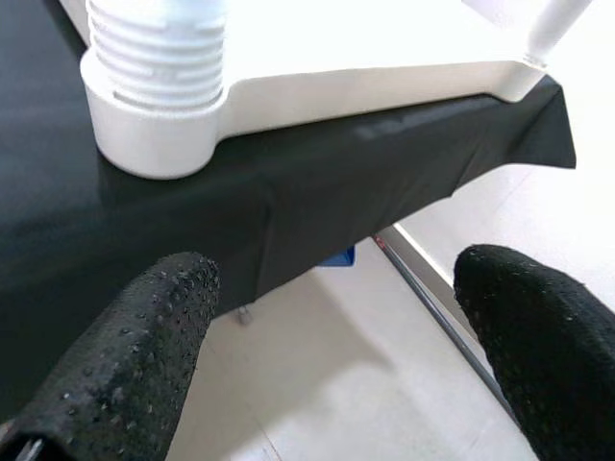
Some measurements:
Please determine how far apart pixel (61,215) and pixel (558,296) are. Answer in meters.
0.159 m
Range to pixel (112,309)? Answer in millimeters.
66 mm
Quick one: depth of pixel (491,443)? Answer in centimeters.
85.7 cm
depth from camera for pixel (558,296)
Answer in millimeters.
71 mm
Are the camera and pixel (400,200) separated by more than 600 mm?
no
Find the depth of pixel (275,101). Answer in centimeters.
21.8 cm
